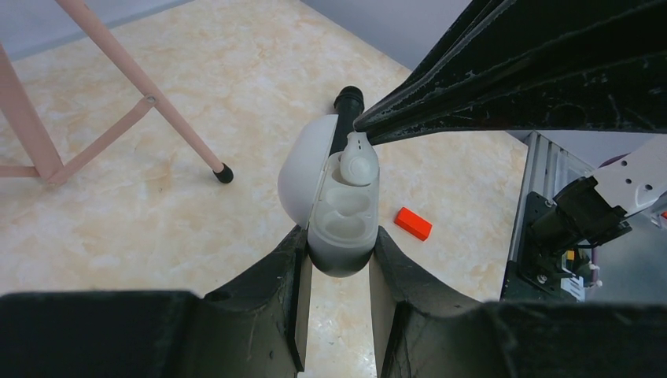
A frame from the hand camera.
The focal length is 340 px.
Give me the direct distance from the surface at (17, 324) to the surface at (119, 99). The distance separating the surface at (17, 324) and the surface at (119, 99) is roughly 20.2 inches.
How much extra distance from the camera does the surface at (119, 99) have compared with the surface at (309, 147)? The distance from the camera to the surface at (119, 99) exceeds that to the surface at (309, 147) by 13.0 inches.
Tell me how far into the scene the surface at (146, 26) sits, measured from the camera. The picture puts the surface at (146, 26) at a depth of 21.8 inches.
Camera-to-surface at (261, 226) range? The distance from the camera to the surface at (261, 226) is 16.3 inches.
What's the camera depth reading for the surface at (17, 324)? The distance from the camera to the surface at (17, 324) comes out to 1.3 inches.
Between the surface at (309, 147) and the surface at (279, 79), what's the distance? The real-world distance between the surface at (309, 147) and the surface at (279, 79) is approximately 19.8 inches.
